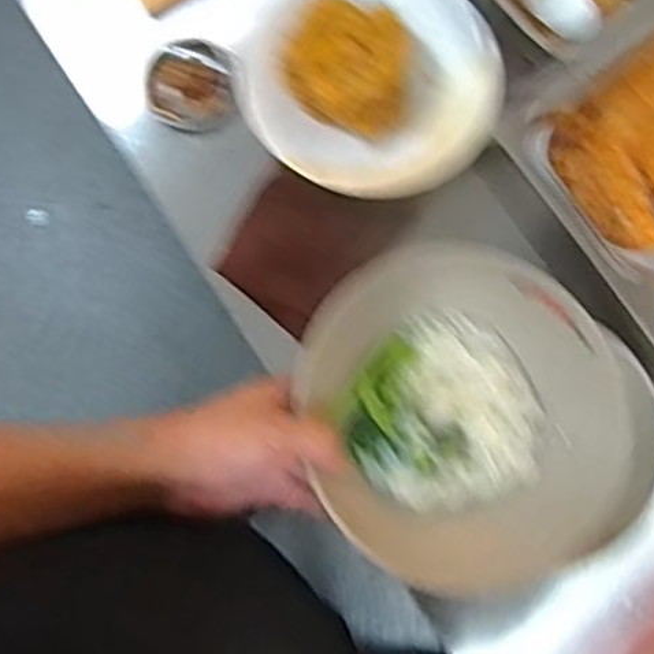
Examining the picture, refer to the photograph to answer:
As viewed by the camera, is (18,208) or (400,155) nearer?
(400,155)

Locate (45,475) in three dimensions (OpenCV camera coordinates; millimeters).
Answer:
(-150, 78, 455)

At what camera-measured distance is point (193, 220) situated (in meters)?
0.799

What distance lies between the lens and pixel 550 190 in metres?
0.692

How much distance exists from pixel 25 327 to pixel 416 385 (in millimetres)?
1252

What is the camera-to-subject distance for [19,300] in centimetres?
165.2

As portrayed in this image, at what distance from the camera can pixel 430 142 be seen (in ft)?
2.466

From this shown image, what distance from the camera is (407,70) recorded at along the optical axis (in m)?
0.767

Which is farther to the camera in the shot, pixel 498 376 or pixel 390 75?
pixel 390 75

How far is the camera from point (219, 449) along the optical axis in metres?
0.506

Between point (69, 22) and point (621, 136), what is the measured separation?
558 millimetres

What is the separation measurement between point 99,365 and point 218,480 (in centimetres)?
120.9

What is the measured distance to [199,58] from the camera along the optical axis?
2.668 ft

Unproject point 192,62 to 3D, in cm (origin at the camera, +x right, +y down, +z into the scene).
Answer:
(-13.8, -27.0, 81.7)

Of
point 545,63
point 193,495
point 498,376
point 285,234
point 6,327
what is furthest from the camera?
point 6,327

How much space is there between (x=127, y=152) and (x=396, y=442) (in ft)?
1.451

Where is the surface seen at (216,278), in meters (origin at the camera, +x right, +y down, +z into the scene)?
(-0.107, -0.049, 0.804)

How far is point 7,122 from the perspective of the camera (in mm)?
1791

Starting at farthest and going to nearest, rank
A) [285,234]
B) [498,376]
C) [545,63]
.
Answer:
[285,234] > [545,63] > [498,376]

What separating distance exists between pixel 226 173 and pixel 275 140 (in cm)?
5.8

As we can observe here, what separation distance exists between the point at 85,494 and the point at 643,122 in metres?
0.553

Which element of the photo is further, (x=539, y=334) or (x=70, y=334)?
(x=70, y=334)

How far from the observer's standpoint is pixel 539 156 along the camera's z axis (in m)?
0.692
